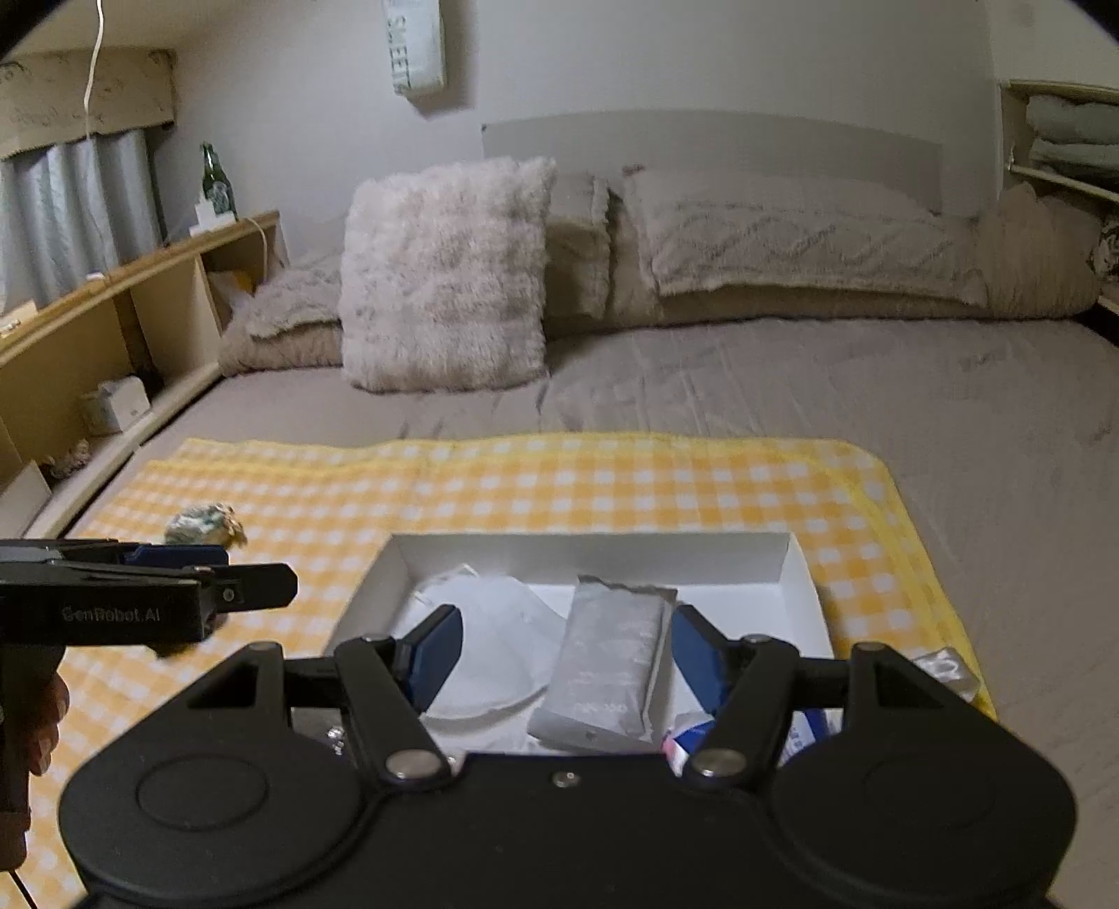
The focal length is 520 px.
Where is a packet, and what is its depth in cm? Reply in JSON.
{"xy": [609, 665], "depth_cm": 31.2}
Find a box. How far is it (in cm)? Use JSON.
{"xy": [595, 553], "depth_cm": 39.1}
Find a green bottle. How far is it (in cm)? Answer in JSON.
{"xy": [217, 182], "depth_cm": 92.9}
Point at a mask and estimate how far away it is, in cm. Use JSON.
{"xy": [504, 630], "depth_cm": 36.3}
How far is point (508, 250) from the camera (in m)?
0.682
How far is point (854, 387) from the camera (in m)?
0.618
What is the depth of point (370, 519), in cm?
51.1
